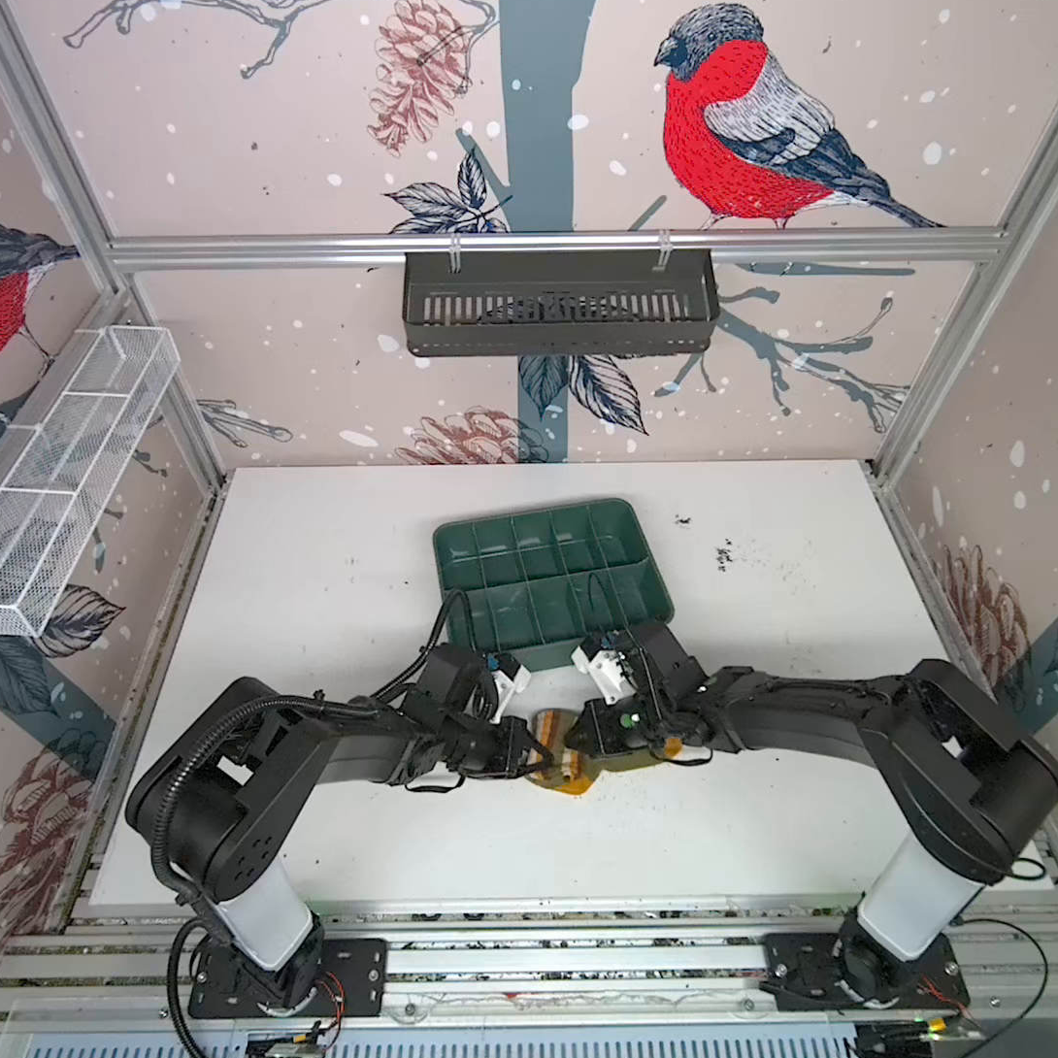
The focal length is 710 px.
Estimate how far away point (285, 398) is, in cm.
113.5
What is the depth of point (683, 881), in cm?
81.4
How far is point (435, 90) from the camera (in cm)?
83.0
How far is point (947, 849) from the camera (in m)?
0.483
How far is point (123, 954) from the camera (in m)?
0.774
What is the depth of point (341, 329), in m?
1.064
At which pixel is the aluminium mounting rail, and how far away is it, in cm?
(1033, 962), 67.8 cm
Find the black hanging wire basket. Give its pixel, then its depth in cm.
(453, 304), 95.2 cm
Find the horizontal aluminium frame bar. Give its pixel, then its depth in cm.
(877, 246), 93.2 cm
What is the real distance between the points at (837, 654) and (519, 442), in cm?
60.2
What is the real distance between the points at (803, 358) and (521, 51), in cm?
60.8
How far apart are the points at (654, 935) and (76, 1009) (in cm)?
61.5
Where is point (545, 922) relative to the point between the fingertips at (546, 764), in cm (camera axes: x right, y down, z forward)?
-0.6, 15.3, -8.0
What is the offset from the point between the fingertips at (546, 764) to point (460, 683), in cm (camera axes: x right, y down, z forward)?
-9.9, -12.6, -11.6
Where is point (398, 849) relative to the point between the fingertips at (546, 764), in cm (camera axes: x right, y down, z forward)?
-17.7, 8.3, -5.2
